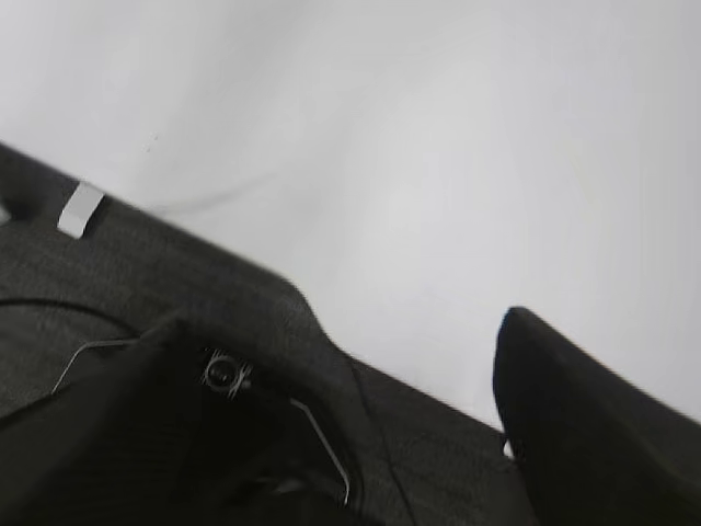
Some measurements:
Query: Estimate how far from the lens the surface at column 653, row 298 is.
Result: about 30.9 cm
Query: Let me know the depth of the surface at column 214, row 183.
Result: about 36.2 cm
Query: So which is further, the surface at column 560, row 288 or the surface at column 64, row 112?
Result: the surface at column 64, row 112
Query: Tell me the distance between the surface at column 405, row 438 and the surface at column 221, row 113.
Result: about 70.9 cm
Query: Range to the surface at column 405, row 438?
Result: about 91.7 cm
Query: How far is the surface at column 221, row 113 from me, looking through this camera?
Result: about 37.7 cm
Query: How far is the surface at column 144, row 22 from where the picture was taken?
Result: about 40.7 cm
